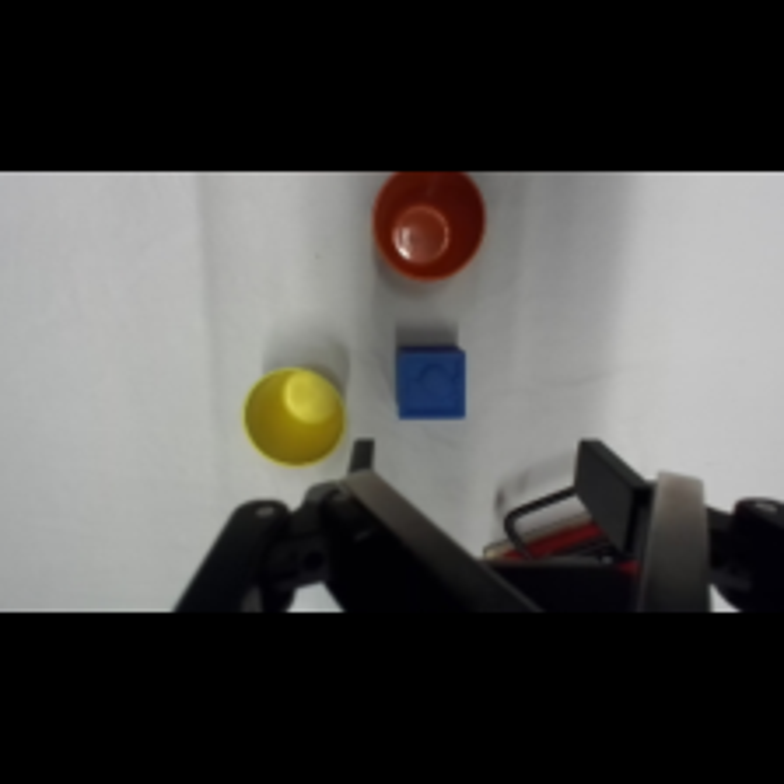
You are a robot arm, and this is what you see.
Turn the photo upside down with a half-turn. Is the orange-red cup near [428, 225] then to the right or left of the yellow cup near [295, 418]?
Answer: left
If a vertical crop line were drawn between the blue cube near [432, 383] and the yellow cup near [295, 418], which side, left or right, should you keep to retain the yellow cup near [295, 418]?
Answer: left
